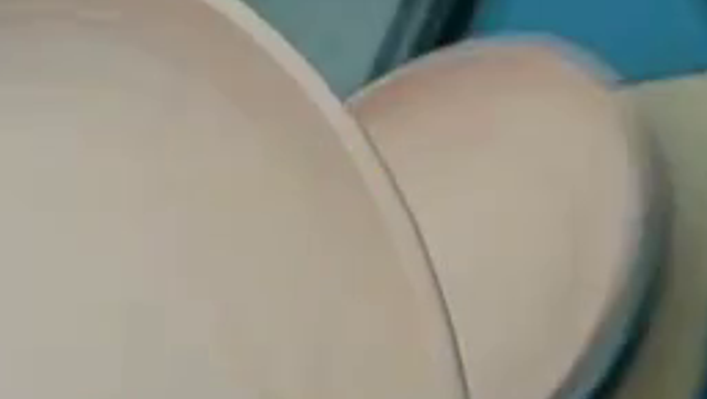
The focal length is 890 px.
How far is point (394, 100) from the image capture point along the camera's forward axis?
354 millimetres

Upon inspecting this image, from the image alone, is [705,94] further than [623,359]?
Yes

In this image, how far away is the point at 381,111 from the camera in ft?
1.168

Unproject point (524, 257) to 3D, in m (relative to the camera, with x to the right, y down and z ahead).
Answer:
(0.058, 0.020, 0.300)

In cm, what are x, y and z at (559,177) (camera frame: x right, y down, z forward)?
(7.0, -0.7, 30.3)

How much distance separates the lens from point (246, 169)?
0.131 meters

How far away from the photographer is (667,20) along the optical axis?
415 millimetres

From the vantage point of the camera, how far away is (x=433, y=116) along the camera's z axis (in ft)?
1.138

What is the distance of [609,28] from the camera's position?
0.439 metres

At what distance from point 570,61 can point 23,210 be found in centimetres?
20.7

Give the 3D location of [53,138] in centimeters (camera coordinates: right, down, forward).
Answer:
(-4.8, -0.9, 14.9)

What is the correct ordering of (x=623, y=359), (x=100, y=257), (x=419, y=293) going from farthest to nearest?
(x=623, y=359)
(x=100, y=257)
(x=419, y=293)

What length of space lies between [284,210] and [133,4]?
0.131ft

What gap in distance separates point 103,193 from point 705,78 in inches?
9.43

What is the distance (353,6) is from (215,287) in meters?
2.194

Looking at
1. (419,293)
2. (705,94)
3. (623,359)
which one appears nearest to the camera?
(419,293)

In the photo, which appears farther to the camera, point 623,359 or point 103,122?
point 623,359

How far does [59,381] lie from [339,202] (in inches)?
2.33

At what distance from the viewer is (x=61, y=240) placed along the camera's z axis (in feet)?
0.484

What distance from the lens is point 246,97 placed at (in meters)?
0.130

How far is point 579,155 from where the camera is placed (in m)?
0.296

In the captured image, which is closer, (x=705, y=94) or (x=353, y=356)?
(x=353, y=356)

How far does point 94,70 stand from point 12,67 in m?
0.017
